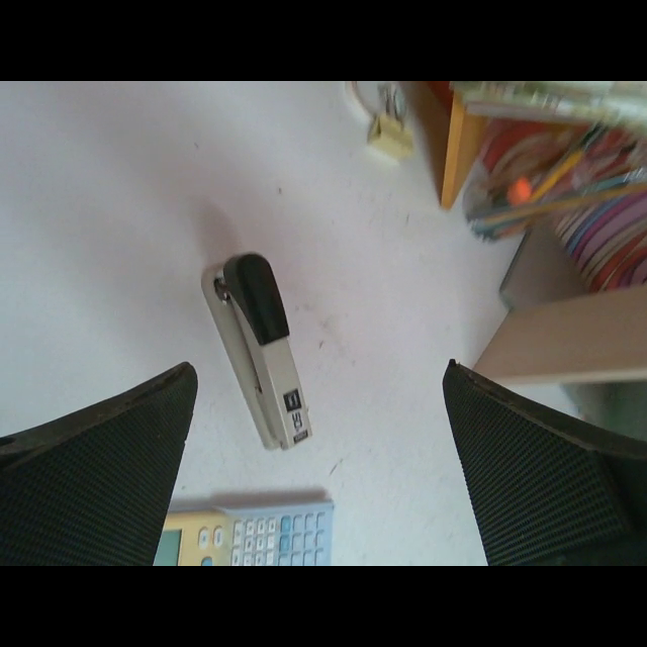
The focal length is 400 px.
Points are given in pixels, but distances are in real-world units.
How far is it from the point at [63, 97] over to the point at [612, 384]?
32.3 in
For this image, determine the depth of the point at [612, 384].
26.2 in
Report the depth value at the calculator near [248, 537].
10.9 in
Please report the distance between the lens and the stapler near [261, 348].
10.8 in
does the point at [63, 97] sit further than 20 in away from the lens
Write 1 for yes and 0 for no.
0
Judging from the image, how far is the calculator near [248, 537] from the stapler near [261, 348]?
5.3 in
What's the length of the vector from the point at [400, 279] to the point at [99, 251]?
11.4 in
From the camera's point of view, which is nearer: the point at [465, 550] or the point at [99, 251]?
the point at [99, 251]
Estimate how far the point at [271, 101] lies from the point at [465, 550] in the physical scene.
19.7 in
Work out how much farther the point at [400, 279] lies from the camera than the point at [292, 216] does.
2.6 in
